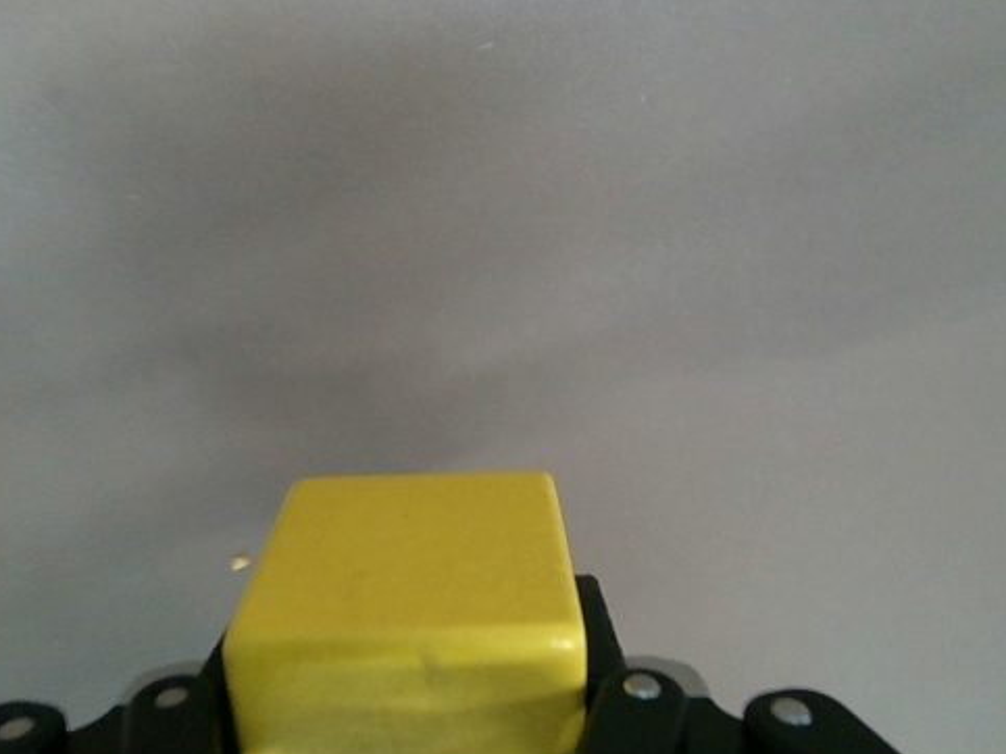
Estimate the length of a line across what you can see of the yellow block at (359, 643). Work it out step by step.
True size ≈ 4.9 cm
Endpoints: (225, 643), (584, 643)
Apparent size = 584 - 225 = 359 px
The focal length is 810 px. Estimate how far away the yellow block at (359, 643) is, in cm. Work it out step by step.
Depth = focal length · true size / apparent size = 810 · 4.9 / 359 = 11.1 cm
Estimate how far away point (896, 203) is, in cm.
24.5
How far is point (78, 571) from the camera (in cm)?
29.1
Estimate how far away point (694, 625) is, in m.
0.307
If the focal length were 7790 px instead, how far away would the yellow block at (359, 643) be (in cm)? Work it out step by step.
Depth = focal length · true size / apparent size = 7790 · 4.9 / 359 = 106.3 cm
